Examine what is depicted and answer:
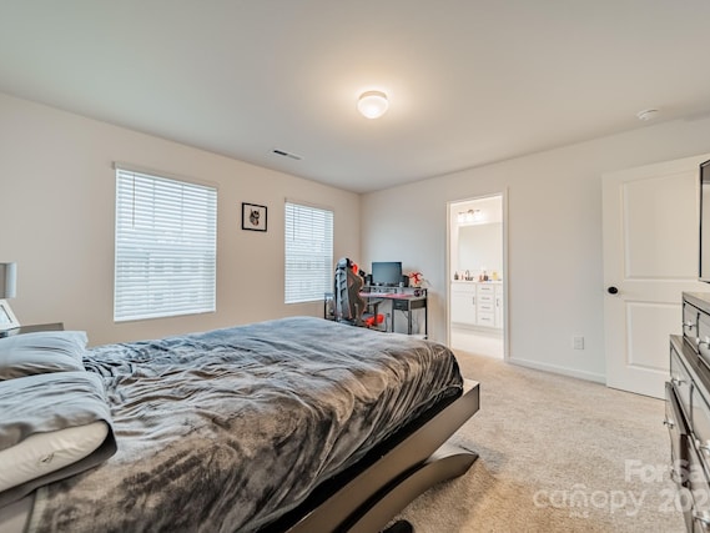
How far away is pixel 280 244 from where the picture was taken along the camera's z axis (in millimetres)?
4165

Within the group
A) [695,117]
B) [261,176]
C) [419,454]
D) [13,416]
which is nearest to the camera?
[13,416]

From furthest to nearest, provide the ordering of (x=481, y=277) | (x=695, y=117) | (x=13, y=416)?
(x=481, y=277)
(x=695, y=117)
(x=13, y=416)

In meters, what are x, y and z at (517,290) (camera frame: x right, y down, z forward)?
(1.94, 0.28, 3.62)

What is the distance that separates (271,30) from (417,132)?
64.9 inches

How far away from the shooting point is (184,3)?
5.02ft

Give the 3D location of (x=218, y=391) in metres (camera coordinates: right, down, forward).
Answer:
(-0.52, 0.47, 1.15)

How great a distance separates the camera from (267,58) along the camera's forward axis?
1.92 metres

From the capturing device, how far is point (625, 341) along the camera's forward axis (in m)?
2.79

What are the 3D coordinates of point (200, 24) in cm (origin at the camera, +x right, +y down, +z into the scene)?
(-85, -133, 167)

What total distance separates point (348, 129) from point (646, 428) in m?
3.32

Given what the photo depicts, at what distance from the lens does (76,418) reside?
710mm

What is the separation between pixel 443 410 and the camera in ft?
5.29

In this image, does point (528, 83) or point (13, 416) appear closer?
point (13, 416)

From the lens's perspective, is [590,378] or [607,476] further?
[590,378]

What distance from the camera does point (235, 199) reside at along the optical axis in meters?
3.70

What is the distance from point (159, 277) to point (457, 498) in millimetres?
3176

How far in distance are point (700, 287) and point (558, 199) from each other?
1377mm

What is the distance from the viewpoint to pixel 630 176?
2763 millimetres

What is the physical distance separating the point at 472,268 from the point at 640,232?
355 cm

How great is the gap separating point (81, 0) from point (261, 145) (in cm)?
178

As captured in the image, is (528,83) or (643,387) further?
(643,387)

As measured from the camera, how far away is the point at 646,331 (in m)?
2.69
